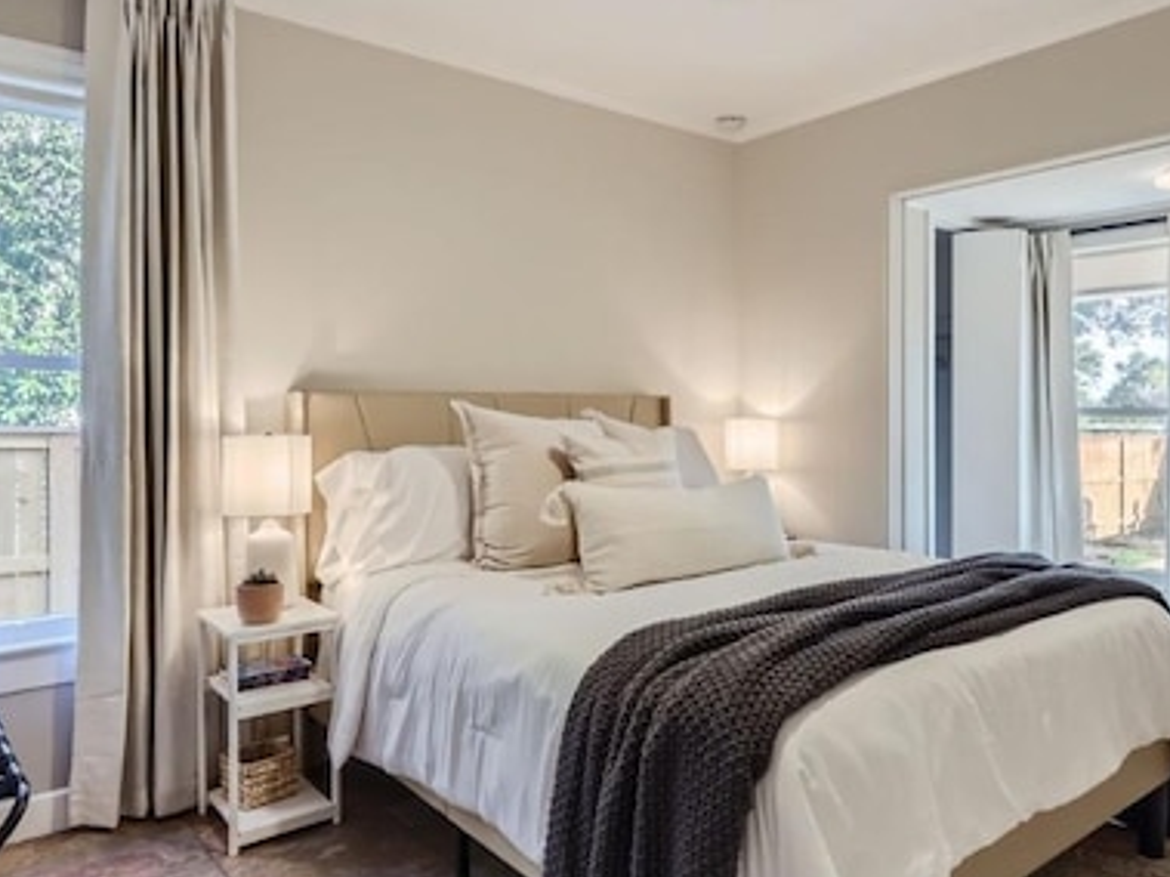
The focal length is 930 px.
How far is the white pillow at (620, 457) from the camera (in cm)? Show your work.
Endpoints: (565, 460), (678, 460)
Actual size ~ 37.3 cm
Size in pixels = 678 - 565 = 113 px
Distance = focal length * actual size / size in pixels = 930 * 37.3 / 113 = 307.0 cm
